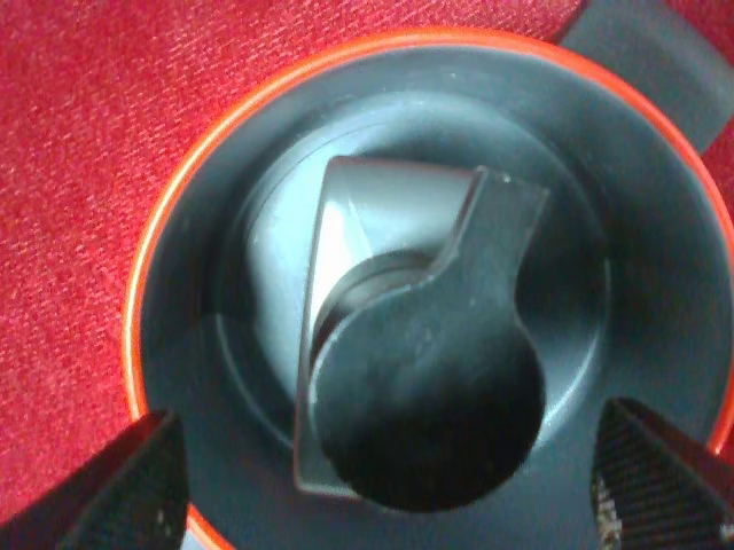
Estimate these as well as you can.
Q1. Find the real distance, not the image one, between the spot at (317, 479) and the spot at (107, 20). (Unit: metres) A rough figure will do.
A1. 0.17 metres

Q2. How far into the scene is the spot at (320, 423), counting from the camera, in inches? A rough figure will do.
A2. 4 inches

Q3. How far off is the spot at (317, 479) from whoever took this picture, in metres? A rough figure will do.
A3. 0.13 metres

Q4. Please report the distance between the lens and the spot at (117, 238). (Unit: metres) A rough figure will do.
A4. 0.23 metres

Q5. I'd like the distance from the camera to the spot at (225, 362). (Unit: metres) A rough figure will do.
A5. 0.23 metres

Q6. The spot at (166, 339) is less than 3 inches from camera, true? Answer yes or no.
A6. no

